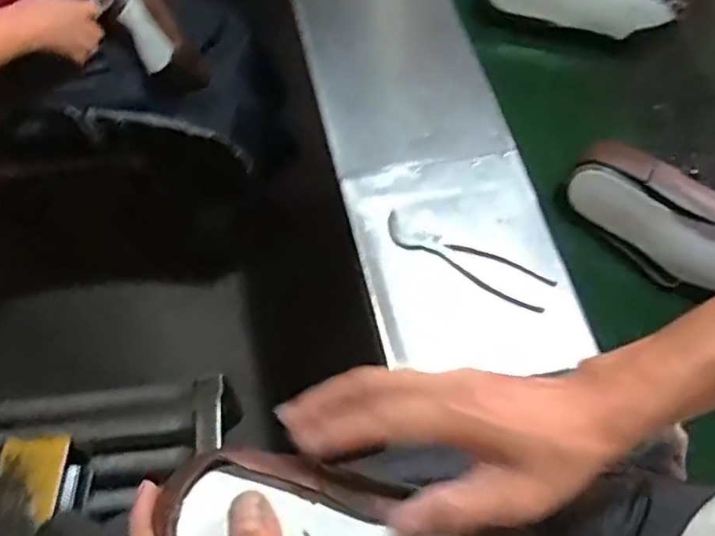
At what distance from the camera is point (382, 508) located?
34.8 cm

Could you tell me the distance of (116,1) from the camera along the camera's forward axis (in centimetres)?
99.3

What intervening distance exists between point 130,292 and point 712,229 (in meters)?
1.180

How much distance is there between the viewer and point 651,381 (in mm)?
347

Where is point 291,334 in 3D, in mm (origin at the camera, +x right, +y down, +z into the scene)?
(-159, 159, 1500)

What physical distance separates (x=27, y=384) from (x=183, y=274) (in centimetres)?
43.2

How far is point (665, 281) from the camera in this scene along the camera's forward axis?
720 mm

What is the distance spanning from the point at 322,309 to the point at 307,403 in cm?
112.9

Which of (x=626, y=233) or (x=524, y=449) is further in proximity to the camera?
(x=626, y=233)

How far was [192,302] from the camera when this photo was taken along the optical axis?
4.748ft

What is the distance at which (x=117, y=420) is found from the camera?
3.325 ft

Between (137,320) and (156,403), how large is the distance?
0.458m

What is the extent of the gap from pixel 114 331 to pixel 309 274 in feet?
1.541

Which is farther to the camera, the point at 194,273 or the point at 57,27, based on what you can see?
the point at 194,273

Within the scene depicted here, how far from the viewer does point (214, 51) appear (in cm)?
120.3

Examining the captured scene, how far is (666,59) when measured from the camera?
879 millimetres

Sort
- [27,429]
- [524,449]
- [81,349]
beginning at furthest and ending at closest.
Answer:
[81,349]
[27,429]
[524,449]

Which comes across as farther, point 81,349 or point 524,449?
point 81,349

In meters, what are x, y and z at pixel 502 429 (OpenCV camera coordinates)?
(0.073, 0.081, 0.313)

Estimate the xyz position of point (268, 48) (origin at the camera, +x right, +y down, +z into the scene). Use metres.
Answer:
(-0.177, -0.437, 1.244)

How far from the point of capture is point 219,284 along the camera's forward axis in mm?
1449

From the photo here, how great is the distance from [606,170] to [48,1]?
78.7 centimetres

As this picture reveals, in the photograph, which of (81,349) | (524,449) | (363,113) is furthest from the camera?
(81,349)
